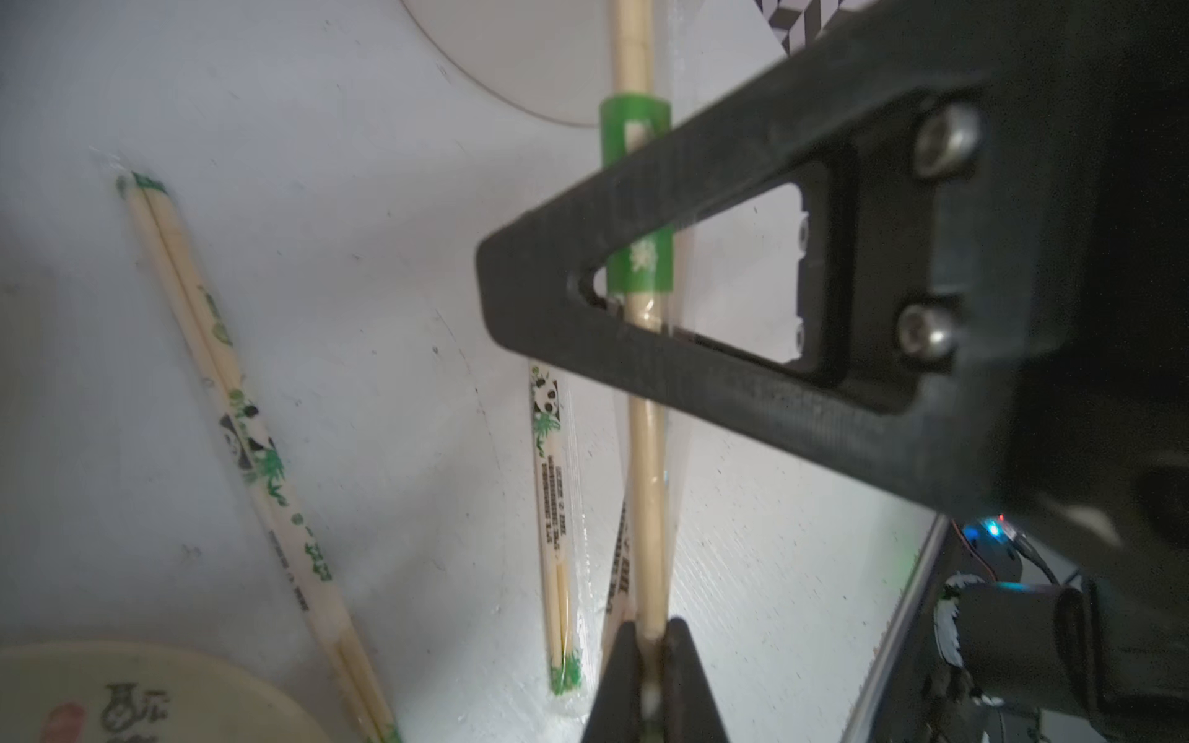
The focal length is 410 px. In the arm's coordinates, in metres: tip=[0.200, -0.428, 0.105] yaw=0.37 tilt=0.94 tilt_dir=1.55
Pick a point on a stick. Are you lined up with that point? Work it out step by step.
Stick: pixel (257, 462)
Spot straight below the gripper: (532, 607)
Gap right in the image ≈ -0.097 m
Gap up in the image ≈ 0.045 m
Image right, in the arm's axes = (cos(yaw), sin(yaw)) = (cos(0.37), sin(0.37)) = (0.932, 0.362)
Image up, in the arm's axes = (-sin(yaw), cos(yaw)) = (-0.362, 0.932)
Move = gap right × image right + gap up × image up = -0.097 × (0.932, 0.362) + 0.045 × (-0.362, 0.932) = (-0.107, 0.007) m
Target = tip + move = (0.200, -0.428) + (-0.107, 0.007) = (0.093, -0.421) m
Distance to move = √((-0.107)² + 0.007²) = 0.107 m
Lined up (within 0.02 m)? 0.107 ≥ 0.02, so no
